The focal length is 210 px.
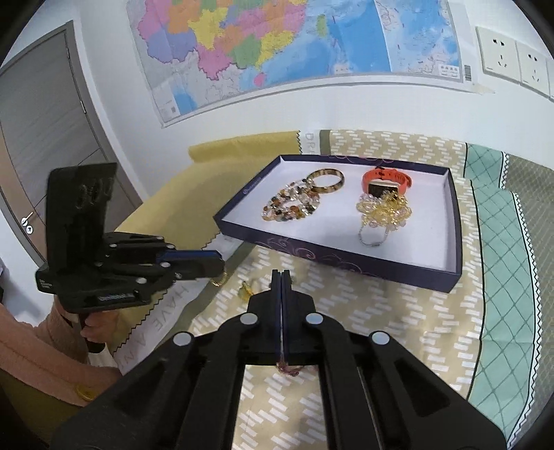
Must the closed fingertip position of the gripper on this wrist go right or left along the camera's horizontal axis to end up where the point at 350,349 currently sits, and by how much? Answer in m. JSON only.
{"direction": "right", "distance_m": 0.025}

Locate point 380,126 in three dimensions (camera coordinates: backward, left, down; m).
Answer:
(-0.341, -0.192, -0.182)

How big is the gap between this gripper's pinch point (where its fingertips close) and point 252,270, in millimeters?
117

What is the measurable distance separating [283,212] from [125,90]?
40.91 inches

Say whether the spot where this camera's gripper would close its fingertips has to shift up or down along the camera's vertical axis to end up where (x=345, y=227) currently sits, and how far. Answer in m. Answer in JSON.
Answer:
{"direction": "up", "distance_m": 0.031}

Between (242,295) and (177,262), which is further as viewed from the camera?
(242,295)

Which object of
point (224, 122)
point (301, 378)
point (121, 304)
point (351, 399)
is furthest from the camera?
point (224, 122)

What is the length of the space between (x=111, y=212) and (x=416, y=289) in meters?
1.650

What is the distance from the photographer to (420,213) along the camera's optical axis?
0.737 feet

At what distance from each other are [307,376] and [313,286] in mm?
89

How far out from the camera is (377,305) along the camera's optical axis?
16.6 centimetres

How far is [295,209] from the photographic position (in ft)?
0.912

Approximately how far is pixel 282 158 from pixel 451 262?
327 mm

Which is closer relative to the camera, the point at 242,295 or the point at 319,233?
the point at 242,295

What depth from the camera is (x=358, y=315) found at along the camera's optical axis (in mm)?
165

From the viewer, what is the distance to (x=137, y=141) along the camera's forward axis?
91.4 centimetres

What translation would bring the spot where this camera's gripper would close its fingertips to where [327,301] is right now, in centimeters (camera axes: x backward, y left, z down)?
(-5.6, -4.4, 3.7)

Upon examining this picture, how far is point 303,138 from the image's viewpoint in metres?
0.428

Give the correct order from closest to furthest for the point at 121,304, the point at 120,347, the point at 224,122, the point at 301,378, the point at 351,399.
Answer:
the point at 351,399 → the point at 121,304 → the point at 301,378 → the point at 120,347 → the point at 224,122

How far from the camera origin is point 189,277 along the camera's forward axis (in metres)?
0.159

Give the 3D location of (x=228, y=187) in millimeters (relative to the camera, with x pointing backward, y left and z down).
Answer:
(-419, 102, -72)

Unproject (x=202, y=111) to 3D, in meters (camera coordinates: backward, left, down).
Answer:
(-0.551, 0.230, -0.336)

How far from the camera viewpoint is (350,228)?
0.243 m

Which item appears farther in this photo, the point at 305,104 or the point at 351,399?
the point at 305,104

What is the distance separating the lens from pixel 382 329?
147mm

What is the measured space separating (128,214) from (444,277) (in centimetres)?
169.6

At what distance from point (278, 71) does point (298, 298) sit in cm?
44.3
